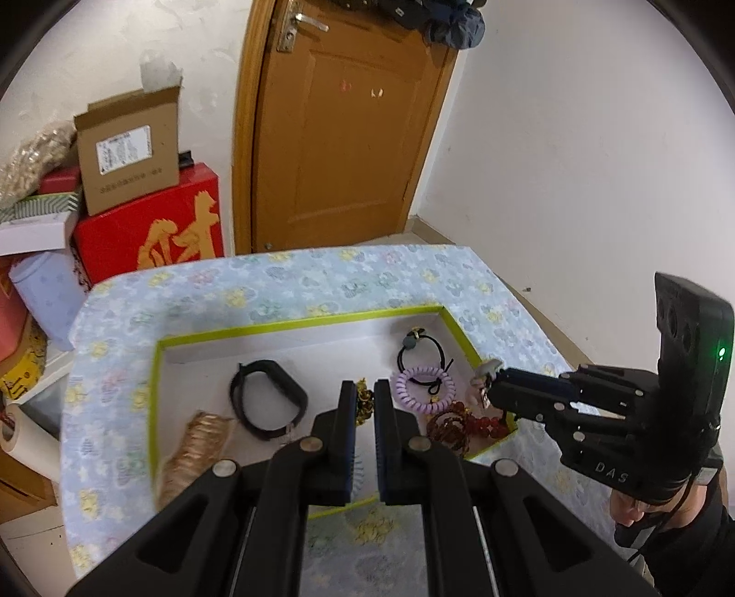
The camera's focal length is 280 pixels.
What's the camera depth reading for the point at (x=359, y=166) (m)? -> About 1.008 meters.
How far away does the purple coil at (x=425, y=390) sit from the point where this was shot (m)? -> Its depth is about 0.249 meters.
I want to know how far the point at (x=539, y=283) is from the camera. Report lengths in m. -> Approximately 1.094 meters.
Tell me the distance from the camera to the point at (x=231, y=309). Report lengths in m. -> 0.270 meters from the camera.
Which is nearest the camera out of the point at (x=298, y=248) and the point at (x=285, y=452)? -> That's the point at (x=285, y=452).
Tell me the distance from the camera to the point at (x=530, y=118). Report lengths in m. -> The camera is 0.804 meters from the point at (x=530, y=118).
The point at (x=596, y=228): less than 0.38 meters from camera? Return a boolean. -> false
What is the Euclidean distance between the purple coil at (x=425, y=390) and the point at (x=530, y=118) (m)? -> Just about 1.231 meters.
